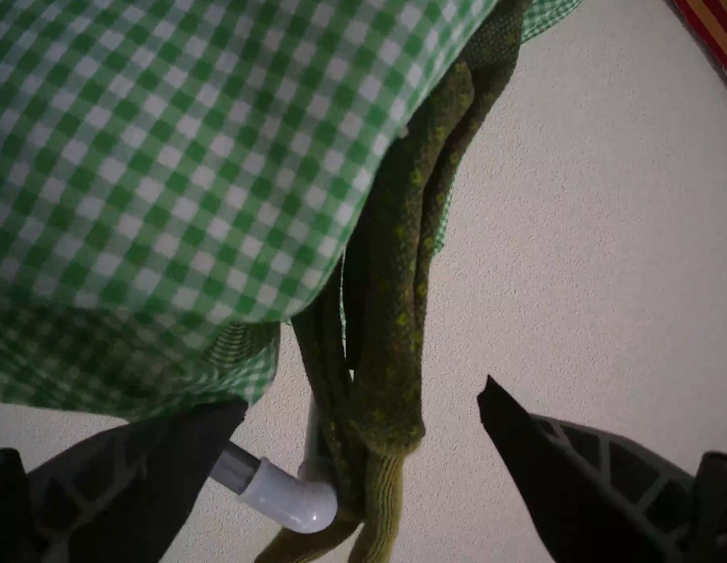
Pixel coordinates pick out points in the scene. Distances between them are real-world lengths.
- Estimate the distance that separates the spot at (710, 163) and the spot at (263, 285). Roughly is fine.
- 691 millimeters.
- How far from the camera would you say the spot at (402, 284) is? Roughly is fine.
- 101 millimeters.
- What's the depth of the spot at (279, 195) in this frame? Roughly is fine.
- 70 millimeters.
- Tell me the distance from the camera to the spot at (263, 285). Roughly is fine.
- 73 millimeters.
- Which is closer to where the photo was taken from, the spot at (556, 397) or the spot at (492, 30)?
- The spot at (492, 30).
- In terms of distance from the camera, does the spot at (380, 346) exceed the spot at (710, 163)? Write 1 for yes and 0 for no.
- 0
